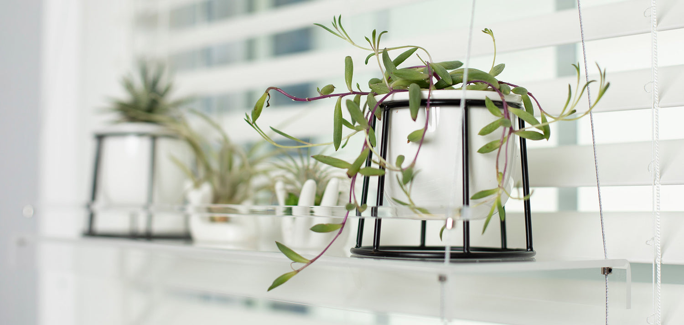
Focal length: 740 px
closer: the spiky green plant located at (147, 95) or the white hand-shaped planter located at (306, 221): the white hand-shaped planter
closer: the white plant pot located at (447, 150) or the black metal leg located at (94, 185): the white plant pot
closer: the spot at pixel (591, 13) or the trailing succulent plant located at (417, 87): the trailing succulent plant located at (417, 87)
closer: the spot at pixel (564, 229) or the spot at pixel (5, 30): the spot at pixel (564, 229)
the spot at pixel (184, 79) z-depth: 35 inches
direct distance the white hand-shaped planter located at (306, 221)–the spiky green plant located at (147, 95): 10 inches
